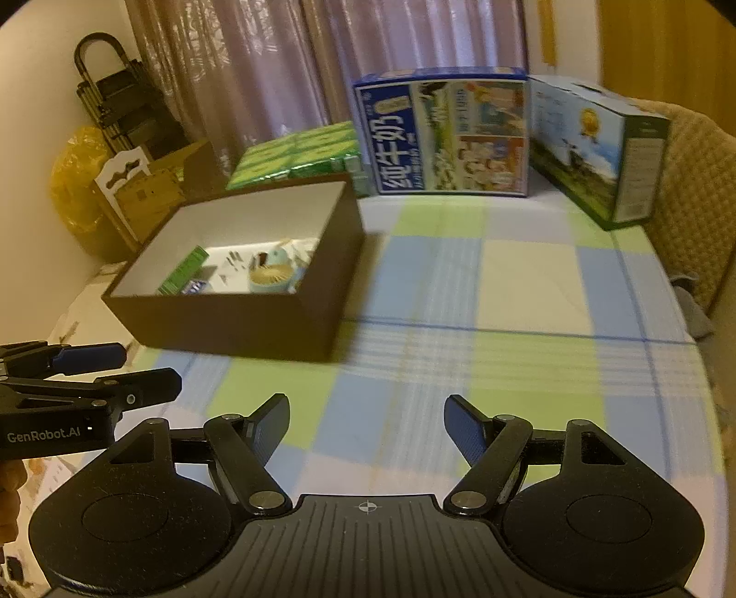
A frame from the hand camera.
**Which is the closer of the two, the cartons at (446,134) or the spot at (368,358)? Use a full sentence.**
The nearer to the camera, of the cartons at (446,134) and the spot at (368,358), is the spot at (368,358).

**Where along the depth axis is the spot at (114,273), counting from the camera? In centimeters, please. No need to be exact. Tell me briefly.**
From the lens, the spot at (114,273) is about 127cm away.

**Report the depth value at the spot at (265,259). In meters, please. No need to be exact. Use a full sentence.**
From the viewpoint of this photo, the spot at (265,259) is 0.52m away.

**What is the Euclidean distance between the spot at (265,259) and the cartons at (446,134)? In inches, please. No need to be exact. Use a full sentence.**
Taking depth into account, the spot at (265,259) and the cartons at (446,134) are 14in apart.

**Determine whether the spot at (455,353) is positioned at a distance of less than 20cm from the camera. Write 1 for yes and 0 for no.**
0

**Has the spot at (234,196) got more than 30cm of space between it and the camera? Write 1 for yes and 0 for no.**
1

